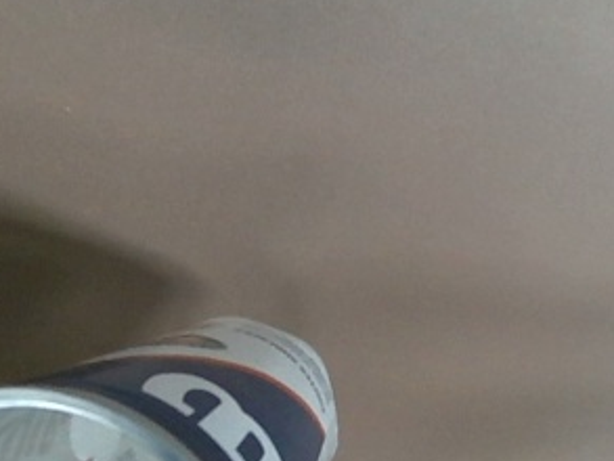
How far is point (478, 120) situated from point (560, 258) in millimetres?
129

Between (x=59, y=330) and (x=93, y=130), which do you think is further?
(x=59, y=330)

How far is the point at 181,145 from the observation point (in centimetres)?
31.4

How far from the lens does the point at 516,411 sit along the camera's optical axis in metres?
0.53

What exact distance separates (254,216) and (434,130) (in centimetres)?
9.4

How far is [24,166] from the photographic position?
0.940 feet

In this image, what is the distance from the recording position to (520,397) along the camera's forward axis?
52.5 cm

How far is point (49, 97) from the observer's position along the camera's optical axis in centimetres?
28.0

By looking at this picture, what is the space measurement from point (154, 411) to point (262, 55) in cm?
19.8

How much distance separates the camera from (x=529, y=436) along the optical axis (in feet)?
1.82

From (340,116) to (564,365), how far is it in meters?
0.28

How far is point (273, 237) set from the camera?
0.36 meters

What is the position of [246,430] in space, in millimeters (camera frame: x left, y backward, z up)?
(12, -155, -39)

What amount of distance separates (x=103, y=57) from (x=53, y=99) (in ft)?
0.07

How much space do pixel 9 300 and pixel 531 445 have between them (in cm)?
39.3

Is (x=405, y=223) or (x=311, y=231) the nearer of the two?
(x=311, y=231)

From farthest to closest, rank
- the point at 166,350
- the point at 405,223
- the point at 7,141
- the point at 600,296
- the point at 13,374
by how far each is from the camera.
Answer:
1. the point at 600,296
2. the point at 405,223
3. the point at 13,374
4. the point at 7,141
5. the point at 166,350

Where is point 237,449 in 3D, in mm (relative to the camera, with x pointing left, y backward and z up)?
(13, -148, -40)

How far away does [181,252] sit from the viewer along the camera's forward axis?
33.8cm

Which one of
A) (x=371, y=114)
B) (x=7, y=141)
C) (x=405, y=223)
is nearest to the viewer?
(x=7, y=141)

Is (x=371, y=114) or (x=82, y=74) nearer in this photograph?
(x=82, y=74)

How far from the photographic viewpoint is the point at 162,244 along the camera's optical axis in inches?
13.01

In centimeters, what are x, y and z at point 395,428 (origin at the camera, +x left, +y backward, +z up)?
(-5.2, -47.3, -11.7)
